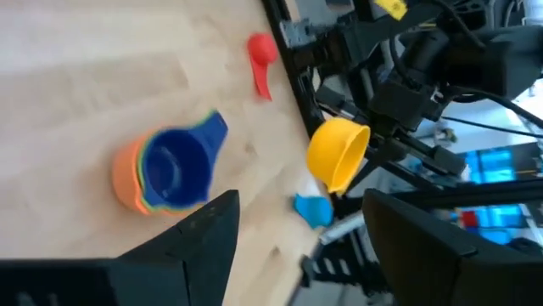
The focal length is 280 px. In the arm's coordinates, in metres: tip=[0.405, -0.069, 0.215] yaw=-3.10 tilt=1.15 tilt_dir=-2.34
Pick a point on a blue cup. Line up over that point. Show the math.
Blue cup: at (180, 152)
Where the gripper would land: (55, 225)
Offset right in the image ≈ 0.081 m
Offset up in the image ≈ 0.079 m
Image right, in the arm's axes = (cos(yaw), sin(yaw)) = (cos(-3.10), sin(-3.10)) = (-0.999, -0.042)
Image up, in the arm's axes = (-sin(yaw), cos(yaw)) = (0.042, -0.999)
Move = offset right * image right + offset up * image up = 0.081 * (-0.999, -0.042) + 0.079 * (0.042, -0.999) = (-0.078, -0.082) m
Goal = tip + move = (0.405, -0.069) + (-0.078, -0.082) = (0.327, -0.151) m
Length of the move = sqrt((-0.078)^2 + (-0.082)^2) = 0.113 m
Lined up already (within 0.02 m)? 0.113 >= 0.02, so no
